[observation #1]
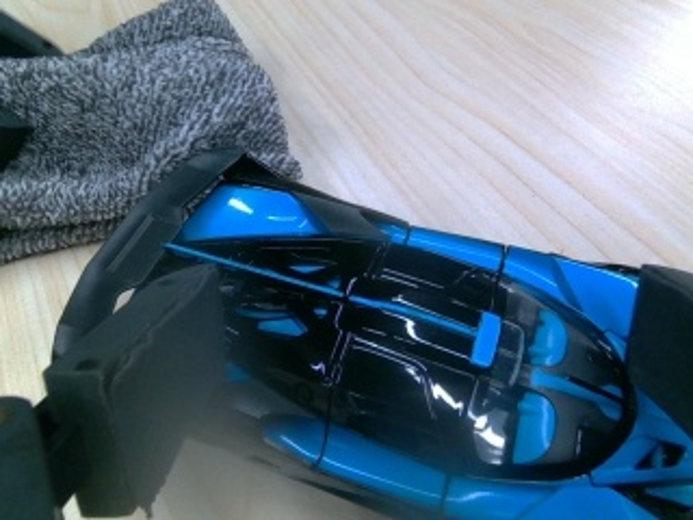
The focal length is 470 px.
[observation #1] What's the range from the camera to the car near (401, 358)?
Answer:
About 9.0 centimeters
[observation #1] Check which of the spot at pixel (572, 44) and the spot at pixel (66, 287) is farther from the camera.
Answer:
The spot at pixel (572, 44)
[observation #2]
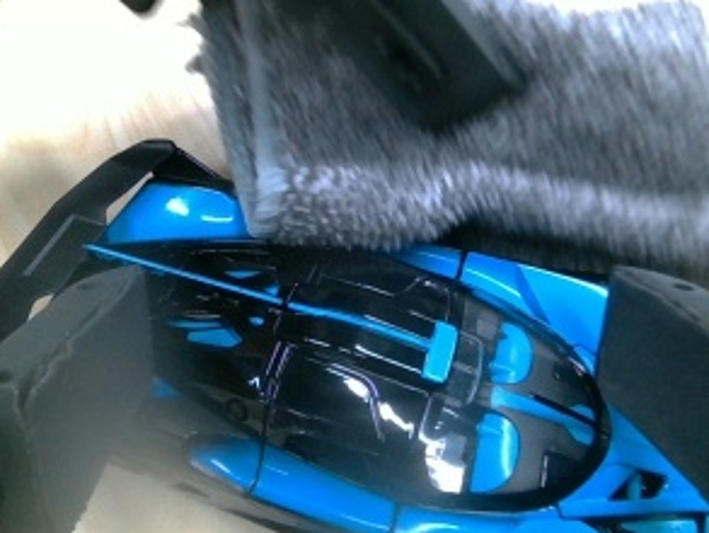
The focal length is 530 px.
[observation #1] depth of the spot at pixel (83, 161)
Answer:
About 15.5 centimeters
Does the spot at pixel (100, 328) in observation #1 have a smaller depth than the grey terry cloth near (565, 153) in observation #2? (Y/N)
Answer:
Y
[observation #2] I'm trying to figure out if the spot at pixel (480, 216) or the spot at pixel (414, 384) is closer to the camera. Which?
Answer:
The spot at pixel (414, 384)
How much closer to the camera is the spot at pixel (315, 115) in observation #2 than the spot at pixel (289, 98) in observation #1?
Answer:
9.4 centimeters
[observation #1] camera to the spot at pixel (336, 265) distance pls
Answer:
About 10.5 centimeters
